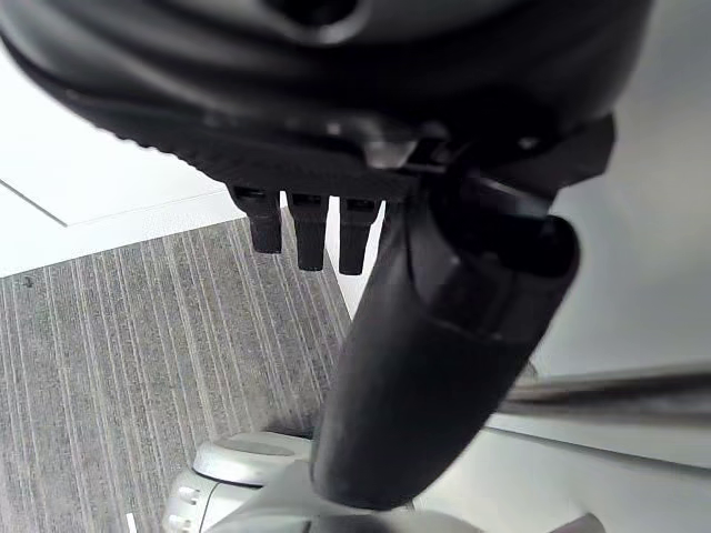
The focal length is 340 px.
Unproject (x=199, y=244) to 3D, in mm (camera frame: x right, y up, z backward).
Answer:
(-365, 74, -717)

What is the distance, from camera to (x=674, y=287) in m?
0.080

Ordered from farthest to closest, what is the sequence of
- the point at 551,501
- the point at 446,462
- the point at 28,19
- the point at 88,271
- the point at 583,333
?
the point at 88,271 > the point at 551,501 > the point at 583,333 > the point at 446,462 > the point at 28,19

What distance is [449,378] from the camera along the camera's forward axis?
2.45 inches

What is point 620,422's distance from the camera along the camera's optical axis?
100mm

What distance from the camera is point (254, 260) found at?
72.0cm

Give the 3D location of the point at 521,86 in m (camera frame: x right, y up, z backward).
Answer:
(0.023, 0.029, -0.051)

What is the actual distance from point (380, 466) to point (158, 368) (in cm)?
69.4

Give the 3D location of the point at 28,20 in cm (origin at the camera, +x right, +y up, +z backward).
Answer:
(-4.6, 3.5, -4.3)

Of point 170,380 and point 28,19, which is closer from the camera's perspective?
point 28,19

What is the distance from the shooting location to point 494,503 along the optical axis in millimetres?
221

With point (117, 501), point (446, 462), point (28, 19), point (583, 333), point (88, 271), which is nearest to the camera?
point (28, 19)

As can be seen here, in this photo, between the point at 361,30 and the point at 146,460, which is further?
the point at 146,460

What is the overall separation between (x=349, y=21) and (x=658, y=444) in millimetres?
120

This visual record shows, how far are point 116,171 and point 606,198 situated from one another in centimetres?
63.4

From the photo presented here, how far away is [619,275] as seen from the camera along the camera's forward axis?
94 mm

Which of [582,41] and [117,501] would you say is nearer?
[582,41]

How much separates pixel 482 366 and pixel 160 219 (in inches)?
29.29

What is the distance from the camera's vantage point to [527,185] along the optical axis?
0.062m

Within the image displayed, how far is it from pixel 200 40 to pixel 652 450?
135 mm

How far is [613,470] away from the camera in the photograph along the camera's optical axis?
0.354 feet

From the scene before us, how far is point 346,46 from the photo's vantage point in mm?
45

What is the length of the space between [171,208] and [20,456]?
49.9 centimetres
